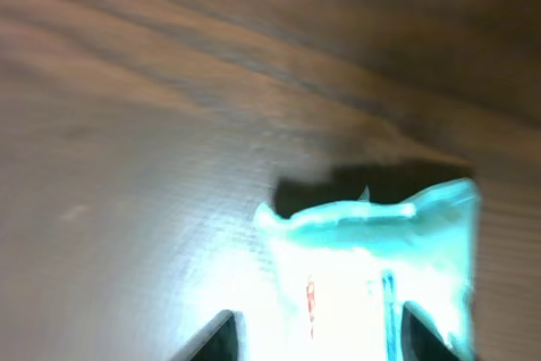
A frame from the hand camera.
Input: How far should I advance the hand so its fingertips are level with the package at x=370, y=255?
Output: approx. 0.041 m
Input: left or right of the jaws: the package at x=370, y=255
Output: right
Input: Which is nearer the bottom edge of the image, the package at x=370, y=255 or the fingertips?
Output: the fingertips
